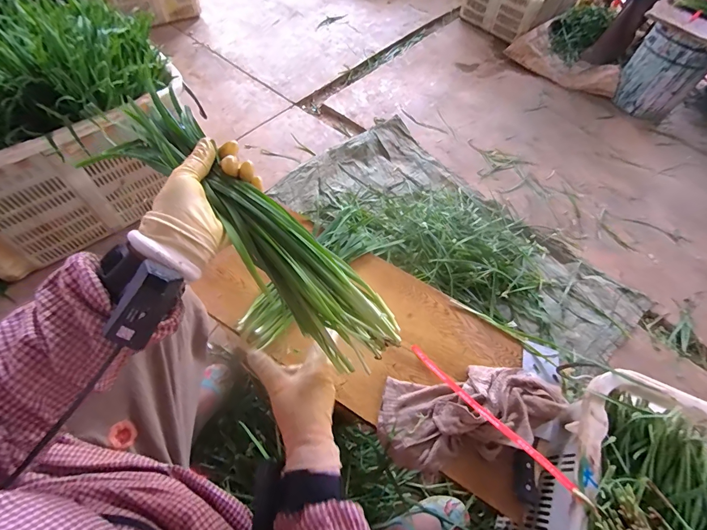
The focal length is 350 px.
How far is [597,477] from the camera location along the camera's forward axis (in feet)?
1.596

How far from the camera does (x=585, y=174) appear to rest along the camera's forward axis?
1.326 metres

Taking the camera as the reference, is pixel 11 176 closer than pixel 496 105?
Yes

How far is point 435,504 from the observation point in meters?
0.724

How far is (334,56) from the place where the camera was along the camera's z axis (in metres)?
1.591

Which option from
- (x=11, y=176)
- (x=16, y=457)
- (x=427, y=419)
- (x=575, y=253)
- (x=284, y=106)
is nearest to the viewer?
(x=16, y=457)

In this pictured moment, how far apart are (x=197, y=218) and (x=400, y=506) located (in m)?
0.731

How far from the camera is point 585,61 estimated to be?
1755 mm

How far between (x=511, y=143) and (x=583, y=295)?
648 mm

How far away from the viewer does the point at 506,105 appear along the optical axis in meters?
1.490

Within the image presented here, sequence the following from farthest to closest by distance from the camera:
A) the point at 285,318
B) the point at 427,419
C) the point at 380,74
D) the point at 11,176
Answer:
the point at 380,74, the point at 11,176, the point at 285,318, the point at 427,419

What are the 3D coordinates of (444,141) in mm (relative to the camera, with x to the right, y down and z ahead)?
(351, -477, 1357)

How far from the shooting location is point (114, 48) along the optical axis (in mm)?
786

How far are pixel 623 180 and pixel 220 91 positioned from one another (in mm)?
1605

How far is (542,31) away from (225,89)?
1554 millimetres

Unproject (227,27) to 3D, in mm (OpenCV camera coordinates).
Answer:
(-570, -1077, 1598)

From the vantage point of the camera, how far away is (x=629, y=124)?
1.536m

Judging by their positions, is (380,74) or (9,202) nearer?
(9,202)

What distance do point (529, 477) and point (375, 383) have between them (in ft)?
0.933

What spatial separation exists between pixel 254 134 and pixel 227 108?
0.588ft

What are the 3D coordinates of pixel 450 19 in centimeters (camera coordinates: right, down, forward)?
(51.2, -129.5, 185.9)

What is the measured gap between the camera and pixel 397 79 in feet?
5.038

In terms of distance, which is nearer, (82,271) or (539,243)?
(82,271)
